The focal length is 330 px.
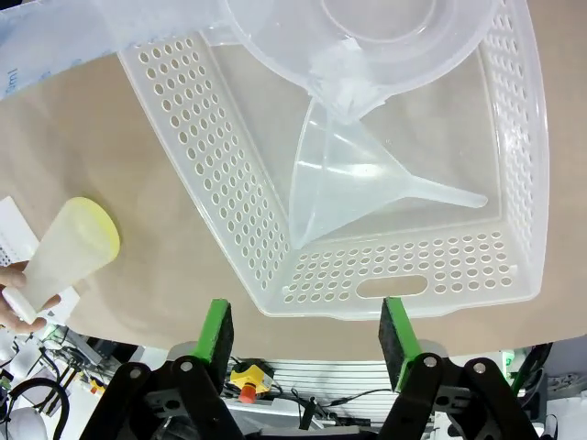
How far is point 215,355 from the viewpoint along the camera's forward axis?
0.108 meters

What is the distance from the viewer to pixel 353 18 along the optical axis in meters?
0.189

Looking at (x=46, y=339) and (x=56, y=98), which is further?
(x=46, y=339)

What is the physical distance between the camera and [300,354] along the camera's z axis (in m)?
0.435

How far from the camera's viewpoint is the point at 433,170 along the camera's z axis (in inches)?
9.21

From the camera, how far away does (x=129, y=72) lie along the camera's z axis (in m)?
0.177

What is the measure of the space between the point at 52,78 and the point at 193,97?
230 mm

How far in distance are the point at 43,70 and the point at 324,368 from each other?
752 millimetres

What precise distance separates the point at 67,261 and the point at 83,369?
1.848 m

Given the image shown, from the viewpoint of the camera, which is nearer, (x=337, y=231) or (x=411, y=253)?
(x=411, y=253)

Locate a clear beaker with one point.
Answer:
(366, 37)

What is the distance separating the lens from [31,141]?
1.180 ft

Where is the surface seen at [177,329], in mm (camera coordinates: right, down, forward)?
(-195, 175, 512)

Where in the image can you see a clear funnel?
[366,183]

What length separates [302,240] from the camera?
31.3 cm

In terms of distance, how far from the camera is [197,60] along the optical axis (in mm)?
225

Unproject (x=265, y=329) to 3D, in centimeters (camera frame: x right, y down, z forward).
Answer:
(-3.8, 13.9, 42.3)

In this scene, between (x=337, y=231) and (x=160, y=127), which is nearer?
(x=160, y=127)

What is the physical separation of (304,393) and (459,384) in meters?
0.835
